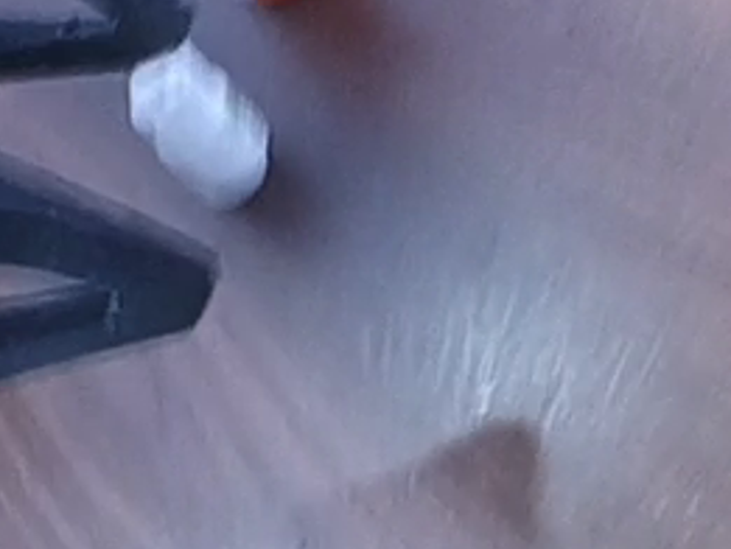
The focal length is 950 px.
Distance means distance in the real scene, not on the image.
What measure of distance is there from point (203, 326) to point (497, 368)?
108mm

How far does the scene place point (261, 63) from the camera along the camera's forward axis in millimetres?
374

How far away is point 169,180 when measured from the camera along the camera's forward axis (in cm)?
36.4

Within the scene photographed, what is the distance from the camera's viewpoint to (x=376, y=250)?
0.299 m

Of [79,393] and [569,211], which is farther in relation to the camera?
[79,393]

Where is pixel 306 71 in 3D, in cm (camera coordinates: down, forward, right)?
(-7.8, 35.9, -2.3)

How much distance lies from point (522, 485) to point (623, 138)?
0.362 feet

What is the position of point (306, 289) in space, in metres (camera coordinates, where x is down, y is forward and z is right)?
(0.005, 0.304, -0.019)

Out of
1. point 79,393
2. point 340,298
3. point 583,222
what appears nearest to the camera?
point 583,222

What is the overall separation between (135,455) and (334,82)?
0.494 ft

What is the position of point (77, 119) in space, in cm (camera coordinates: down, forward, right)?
(-7.3, 41.9, -13.1)

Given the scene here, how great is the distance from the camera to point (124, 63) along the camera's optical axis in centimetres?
20.9

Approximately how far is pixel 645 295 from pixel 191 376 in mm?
148

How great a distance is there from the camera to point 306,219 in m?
0.319

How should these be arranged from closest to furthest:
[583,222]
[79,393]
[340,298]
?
[583,222]
[340,298]
[79,393]

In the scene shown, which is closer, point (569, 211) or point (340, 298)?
point (569, 211)

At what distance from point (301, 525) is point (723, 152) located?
162 millimetres

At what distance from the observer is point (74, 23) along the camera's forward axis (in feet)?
0.685

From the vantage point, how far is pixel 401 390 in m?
0.269

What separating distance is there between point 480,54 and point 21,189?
0.222 meters

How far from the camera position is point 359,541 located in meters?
0.251

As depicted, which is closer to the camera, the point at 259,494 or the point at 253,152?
the point at 259,494

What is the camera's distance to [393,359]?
0.905ft
